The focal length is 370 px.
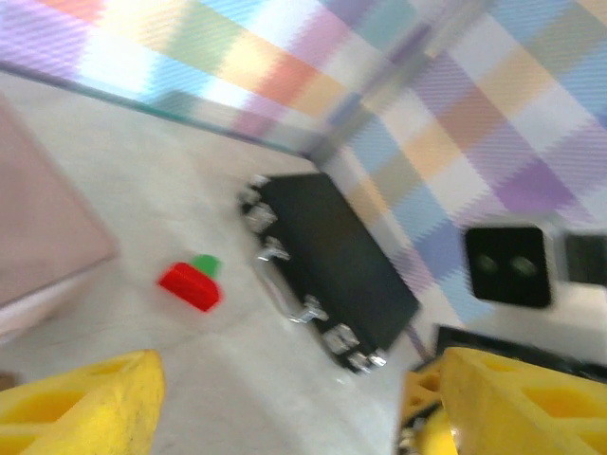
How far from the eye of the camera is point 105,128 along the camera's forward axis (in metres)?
0.468

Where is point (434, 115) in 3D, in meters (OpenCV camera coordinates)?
(0.266, -0.221, 0.721)

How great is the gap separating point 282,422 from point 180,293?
17.3 centimetres

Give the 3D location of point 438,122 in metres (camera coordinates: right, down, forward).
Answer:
(0.272, -0.205, 0.716)

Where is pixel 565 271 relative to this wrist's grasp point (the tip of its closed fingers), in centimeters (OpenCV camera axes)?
(11.9, -1.6, 7.2)

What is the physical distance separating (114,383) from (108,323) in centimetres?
29.4

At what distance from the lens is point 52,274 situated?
236 millimetres

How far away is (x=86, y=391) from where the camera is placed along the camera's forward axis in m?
0.070

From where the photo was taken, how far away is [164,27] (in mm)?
480

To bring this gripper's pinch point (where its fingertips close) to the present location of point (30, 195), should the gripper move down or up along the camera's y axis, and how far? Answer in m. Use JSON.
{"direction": "up", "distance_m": 0.058}

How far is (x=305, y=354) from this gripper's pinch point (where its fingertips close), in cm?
39.9

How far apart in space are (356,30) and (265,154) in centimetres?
26.7

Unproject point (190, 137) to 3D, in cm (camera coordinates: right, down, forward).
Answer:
(-16.8, -14.1, 57.8)

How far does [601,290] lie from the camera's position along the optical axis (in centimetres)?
16.1

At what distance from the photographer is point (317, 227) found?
21.36 inches

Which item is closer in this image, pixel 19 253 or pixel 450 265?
pixel 19 253

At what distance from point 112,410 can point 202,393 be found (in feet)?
1.015

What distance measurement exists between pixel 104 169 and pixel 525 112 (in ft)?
2.137

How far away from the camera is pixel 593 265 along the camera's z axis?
16.3 centimetres

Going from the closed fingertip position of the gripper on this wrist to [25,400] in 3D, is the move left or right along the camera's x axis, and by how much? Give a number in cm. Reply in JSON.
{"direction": "left", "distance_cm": 5.1}

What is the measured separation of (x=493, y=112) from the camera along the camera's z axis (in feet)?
2.145

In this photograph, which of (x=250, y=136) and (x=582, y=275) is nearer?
(x=582, y=275)

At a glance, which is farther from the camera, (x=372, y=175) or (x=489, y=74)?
(x=372, y=175)

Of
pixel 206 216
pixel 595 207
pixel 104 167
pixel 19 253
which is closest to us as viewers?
pixel 19 253

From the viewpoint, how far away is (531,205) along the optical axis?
612mm

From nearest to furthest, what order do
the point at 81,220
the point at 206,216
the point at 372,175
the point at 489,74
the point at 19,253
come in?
the point at 19,253 < the point at 81,220 < the point at 206,216 < the point at 489,74 < the point at 372,175
